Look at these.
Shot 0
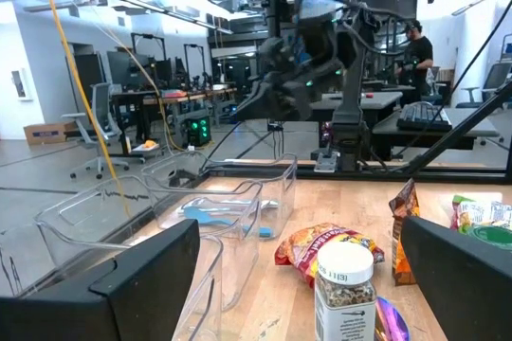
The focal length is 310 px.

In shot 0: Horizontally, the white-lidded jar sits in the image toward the right.
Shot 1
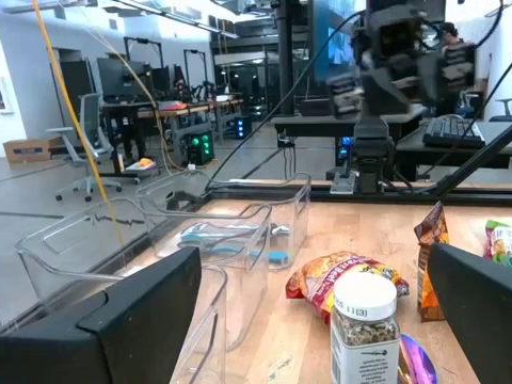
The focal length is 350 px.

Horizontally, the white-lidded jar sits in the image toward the right.
